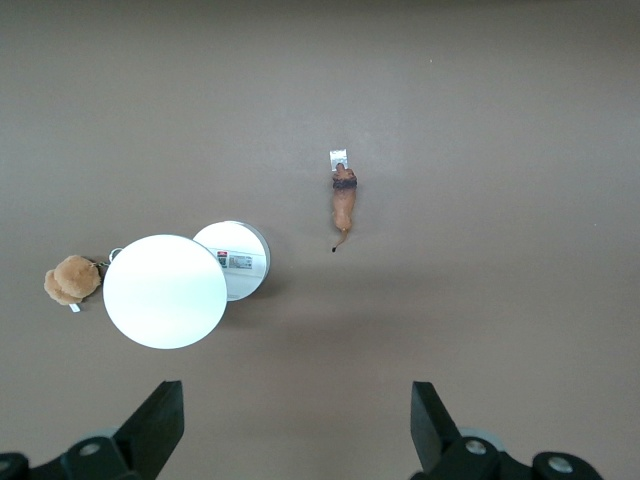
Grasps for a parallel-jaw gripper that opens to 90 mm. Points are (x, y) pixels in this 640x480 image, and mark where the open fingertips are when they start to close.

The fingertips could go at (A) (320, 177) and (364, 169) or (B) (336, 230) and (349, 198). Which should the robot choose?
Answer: A

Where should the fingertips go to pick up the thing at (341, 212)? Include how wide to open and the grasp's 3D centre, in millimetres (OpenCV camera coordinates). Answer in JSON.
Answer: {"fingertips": [[323, 186], [364, 194]], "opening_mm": 59, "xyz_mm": [29, -76, 544]}

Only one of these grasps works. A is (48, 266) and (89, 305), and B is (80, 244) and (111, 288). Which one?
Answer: A

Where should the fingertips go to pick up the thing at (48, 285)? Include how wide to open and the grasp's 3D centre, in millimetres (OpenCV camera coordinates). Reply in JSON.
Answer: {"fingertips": [[60, 258], [92, 301]], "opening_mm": 81, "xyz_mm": [-381, 56, 594]}

